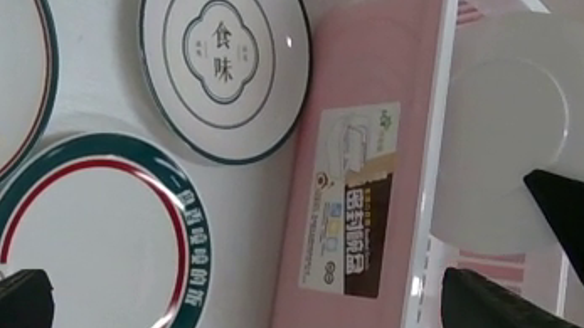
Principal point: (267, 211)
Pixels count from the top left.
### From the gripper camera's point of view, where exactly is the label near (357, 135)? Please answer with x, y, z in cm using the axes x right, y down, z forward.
(7.1, -6.0, 51.9)

